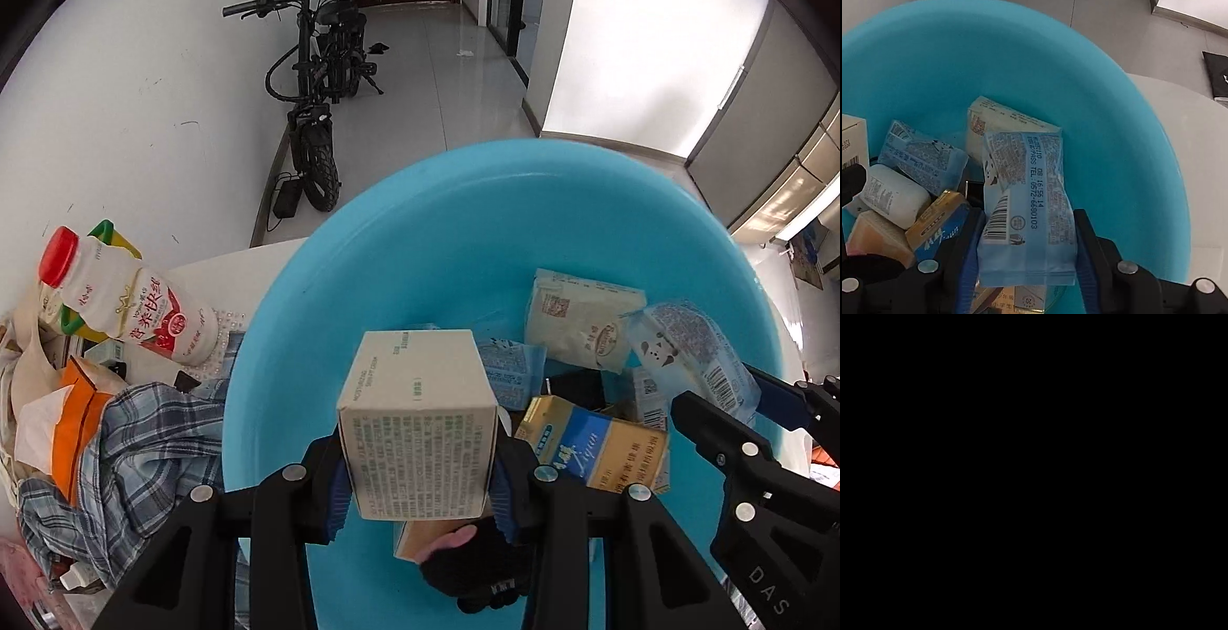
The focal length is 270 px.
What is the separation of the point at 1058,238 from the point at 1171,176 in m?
0.062

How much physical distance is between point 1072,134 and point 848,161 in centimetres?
14.1

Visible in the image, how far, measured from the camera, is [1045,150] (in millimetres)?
127

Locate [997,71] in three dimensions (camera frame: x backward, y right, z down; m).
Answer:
(-0.168, -0.025, -0.055)

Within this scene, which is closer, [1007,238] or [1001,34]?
[1007,238]

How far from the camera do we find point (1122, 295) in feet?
0.225

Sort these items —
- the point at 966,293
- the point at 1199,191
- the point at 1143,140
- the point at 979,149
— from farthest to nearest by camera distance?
the point at 1199,191
the point at 979,149
the point at 1143,140
the point at 966,293

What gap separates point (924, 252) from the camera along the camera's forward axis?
168 mm

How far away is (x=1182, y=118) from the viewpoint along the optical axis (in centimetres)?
28.7

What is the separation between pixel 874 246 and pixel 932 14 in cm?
17.6

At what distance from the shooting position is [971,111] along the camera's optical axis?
20.1 cm

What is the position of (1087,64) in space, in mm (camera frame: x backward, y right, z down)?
(-128, 26, -46)

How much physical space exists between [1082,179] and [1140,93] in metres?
0.075

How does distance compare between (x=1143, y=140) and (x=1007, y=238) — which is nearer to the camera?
(x=1007, y=238)

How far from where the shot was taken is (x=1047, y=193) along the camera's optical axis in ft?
0.365

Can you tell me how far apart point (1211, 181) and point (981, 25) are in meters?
0.286

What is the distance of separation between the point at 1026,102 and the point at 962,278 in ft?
0.431

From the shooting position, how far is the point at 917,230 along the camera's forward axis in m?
0.186

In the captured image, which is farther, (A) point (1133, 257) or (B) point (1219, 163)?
(B) point (1219, 163)

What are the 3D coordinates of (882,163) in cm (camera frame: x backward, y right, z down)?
(-20.4, -13.0, 0.7)

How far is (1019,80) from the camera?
166 mm

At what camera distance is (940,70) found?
0.176 m

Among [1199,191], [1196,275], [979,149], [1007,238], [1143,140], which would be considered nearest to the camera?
[1007,238]
